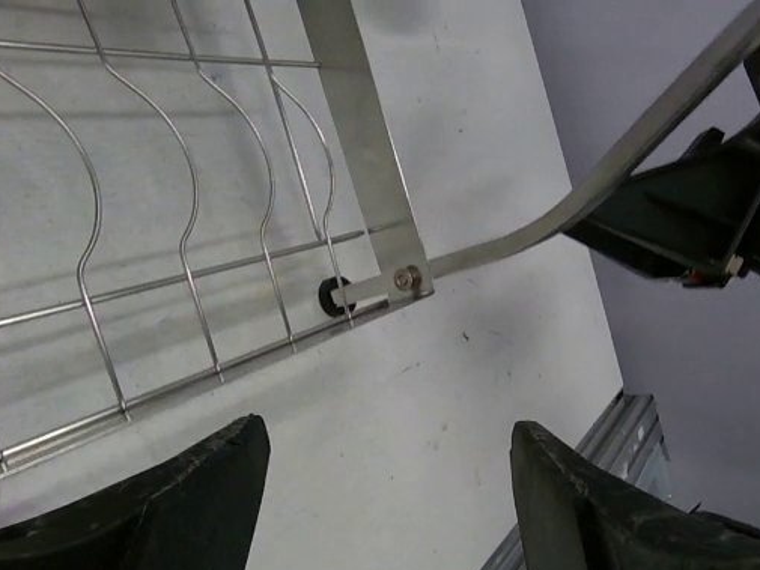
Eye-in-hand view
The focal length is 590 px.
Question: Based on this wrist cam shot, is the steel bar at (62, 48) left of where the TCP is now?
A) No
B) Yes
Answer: B)

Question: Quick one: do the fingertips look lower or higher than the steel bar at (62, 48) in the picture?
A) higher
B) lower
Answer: B)

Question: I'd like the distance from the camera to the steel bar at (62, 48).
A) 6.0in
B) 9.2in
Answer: B)

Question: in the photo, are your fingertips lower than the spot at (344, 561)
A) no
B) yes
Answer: A)

